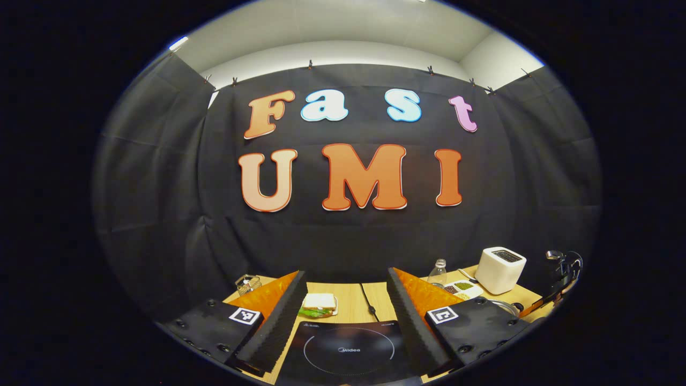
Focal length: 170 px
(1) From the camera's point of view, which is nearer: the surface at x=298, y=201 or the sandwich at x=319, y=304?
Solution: the sandwich at x=319, y=304
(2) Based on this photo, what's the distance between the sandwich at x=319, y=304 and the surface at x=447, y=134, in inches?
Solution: 37.0 inches
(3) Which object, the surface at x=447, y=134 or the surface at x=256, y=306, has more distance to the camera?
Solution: the surface at x=447, y=134
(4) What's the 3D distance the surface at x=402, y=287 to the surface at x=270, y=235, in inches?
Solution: 29.1 inches
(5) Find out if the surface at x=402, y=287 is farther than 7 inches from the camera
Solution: no
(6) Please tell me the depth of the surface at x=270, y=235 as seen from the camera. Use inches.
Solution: 28.5 inches
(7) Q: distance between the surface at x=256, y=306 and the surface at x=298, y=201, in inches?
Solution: 25.5 inches
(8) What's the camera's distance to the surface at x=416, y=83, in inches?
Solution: 26.6 inches
